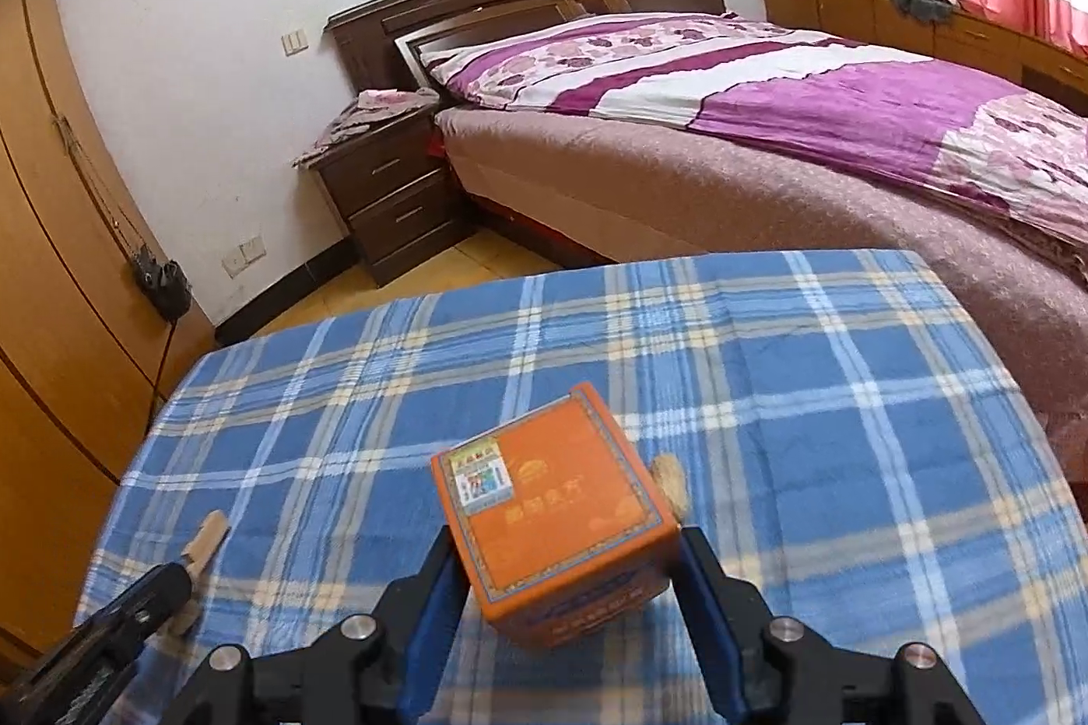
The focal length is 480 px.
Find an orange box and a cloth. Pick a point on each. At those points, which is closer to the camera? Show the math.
Orange box: pixel (560, 523), depth ≈ 9.4 cm
Cloth: pixel (801, 421), depth ≈ 17.3 cm
Depths: 9.4 < 17.3
Closer to the camera: orange box
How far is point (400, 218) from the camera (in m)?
1.411
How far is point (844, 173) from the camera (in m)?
0.508
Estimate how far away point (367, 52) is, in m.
1.247
